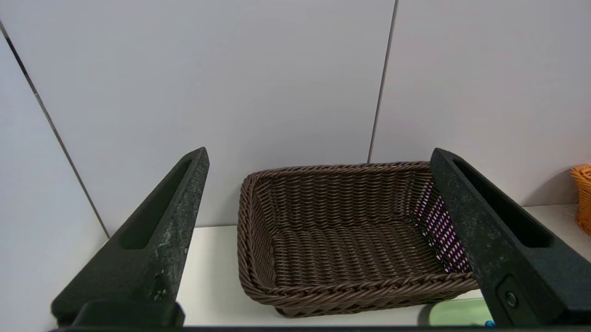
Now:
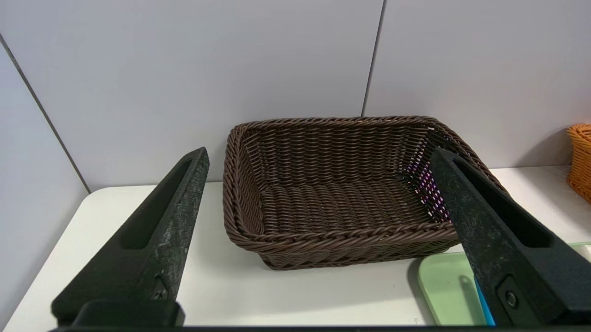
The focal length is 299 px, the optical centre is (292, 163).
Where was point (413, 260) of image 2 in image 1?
[422, 306]
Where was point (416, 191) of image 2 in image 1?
[424, 233]
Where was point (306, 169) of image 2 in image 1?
[315, 214]
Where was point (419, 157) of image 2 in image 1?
[425, 201]
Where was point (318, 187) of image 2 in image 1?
[328, 231]
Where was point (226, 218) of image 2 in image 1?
[241, 270]
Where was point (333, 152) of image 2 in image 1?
[341, 197]
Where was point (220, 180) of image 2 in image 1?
[233, 228]
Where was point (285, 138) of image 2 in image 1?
[295, 185]
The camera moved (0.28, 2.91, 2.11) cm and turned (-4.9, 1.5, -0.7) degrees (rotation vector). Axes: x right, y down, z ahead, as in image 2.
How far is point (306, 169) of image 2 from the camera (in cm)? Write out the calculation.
Match in image 1: (315, 214)
Lens distortion: small
With the camera's turn undone = (315, 214) rotated by (4.9, -1.5, 0.7) degrees = (306, 188)
Disparity in y = 188 - 169 = 19 px
Pixels from centre = 188 - 163 = 25 px
Depth = (focal length * move down - pixels from centre * move ahead) / disparity = (299 * 2.91 - 25 * 2.11) / 19 = (870.09 - 52.75) / 19 = 817.34 / 19 = 43.0 cm
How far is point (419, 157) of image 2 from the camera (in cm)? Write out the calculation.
Match in image 1: (425, 201)
Lens distortion: small
With the camera's turn undone = (425, 201) rotated by (4.9, -1.5, 0.7) degrees = (414, 176)
Disparity in y = 176 - 157 = 19 px
Pixels from centre = 176 - 163 = 13 px
Depth = (focal length * move down - pixels from centre * move ahead) / disparity = (299 * 2.91 - 13 * 2.11) / 19 = (870.09 - 27.43) / 19 = 842.66 / 19 = 44.4 cm
